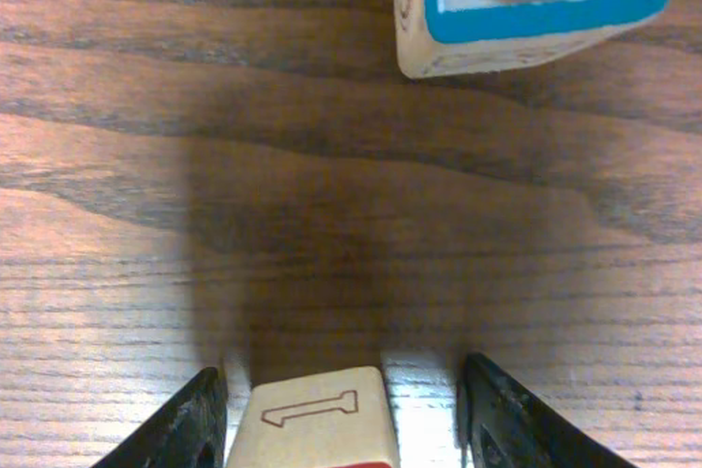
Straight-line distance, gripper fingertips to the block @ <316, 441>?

I estimate 17mm.

